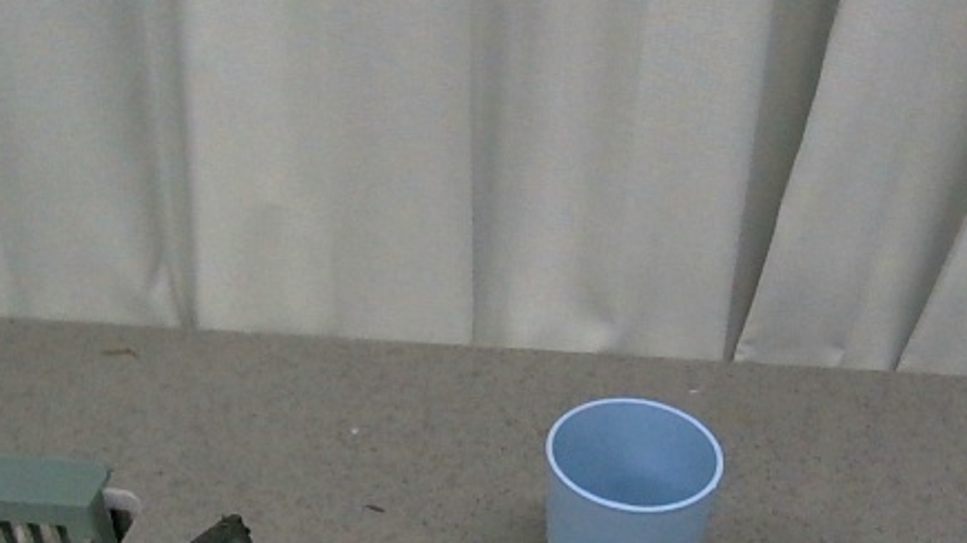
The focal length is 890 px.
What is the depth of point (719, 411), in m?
0.61
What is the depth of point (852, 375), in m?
0.66
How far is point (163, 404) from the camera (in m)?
0.57
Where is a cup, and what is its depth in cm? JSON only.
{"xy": [633, 464], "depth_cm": 43.9}
